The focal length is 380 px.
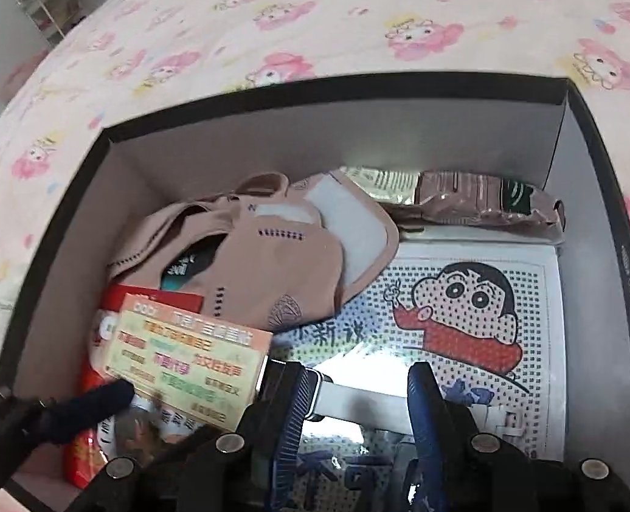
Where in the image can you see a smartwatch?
(313, 388)

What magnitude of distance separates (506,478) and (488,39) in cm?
37.4

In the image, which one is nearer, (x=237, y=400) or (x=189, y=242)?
(x=237, y=400)

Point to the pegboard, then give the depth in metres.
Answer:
(458, 309), 0.165 metres

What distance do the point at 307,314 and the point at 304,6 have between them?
431 mm

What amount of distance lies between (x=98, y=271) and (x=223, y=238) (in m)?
0.101

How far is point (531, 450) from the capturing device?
124 mm

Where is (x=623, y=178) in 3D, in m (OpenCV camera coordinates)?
(0.209, -0.058, 0.190)

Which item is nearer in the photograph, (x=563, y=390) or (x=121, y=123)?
(x=563, y=390)

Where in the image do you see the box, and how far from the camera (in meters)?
(628, 285), 0.094 meters

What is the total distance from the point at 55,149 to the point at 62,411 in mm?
454

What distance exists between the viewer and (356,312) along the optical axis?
0.181m

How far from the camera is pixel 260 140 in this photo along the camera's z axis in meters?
0.219

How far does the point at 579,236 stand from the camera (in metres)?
0.145

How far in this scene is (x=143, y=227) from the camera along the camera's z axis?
251 millimetres

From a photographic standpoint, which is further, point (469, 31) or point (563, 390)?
point (469, 31)

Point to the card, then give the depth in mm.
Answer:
[191,364], 180 mm

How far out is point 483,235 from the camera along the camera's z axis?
18.0 centimetres

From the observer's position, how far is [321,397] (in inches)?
6.37

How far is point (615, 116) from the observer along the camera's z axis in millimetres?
213

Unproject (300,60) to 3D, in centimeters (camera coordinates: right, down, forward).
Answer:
(-2.0, -20.1, 35.1)
